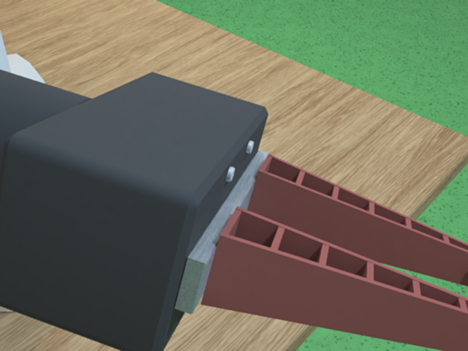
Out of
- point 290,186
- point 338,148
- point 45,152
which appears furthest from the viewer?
point 338,148

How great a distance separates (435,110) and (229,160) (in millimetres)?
2530

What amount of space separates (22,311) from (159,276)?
4.7 centimetres

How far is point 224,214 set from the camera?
0.675ft

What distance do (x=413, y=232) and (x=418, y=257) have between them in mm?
10

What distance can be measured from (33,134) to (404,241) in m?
0.142

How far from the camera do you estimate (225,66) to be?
104.9 cm

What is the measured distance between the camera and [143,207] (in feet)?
0.549

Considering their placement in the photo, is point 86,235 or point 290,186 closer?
point 86,235

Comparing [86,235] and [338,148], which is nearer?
[86,235]

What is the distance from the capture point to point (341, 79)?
2738mm

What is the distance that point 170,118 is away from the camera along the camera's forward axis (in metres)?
0.221

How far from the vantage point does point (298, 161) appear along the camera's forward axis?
0.860m

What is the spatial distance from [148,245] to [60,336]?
0.506m

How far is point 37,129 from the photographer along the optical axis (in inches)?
7.06

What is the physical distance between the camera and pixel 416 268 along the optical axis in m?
0.240

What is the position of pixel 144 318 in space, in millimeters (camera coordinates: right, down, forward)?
(-26, 41, 178)

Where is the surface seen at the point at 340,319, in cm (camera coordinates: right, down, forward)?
(3.3, 4.4, 19.1)

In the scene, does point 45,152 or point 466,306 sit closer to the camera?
point 45,152

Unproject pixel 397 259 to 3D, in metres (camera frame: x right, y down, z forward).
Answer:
(0.064, 0.033, 0.241)

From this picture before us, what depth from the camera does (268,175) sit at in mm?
242

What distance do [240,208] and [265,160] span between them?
5.5cm

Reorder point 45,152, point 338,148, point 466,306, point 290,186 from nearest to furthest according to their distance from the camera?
1. point 45,152
2. point 466,306
3. point 290,186
4. point 338,148
